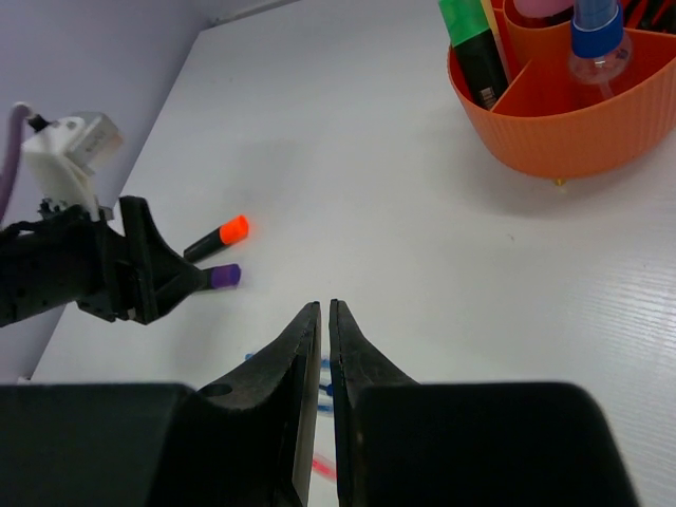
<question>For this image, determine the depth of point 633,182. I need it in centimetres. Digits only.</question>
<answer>28.7</answer>
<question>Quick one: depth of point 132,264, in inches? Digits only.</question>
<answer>12.5</answer>
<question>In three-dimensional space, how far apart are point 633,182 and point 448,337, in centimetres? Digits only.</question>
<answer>16.9</answer>
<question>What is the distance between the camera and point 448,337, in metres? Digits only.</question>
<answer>0.318</answer>
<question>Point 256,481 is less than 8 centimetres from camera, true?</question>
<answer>yes</answer>
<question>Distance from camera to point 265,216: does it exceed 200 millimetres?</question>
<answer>yes</answer>
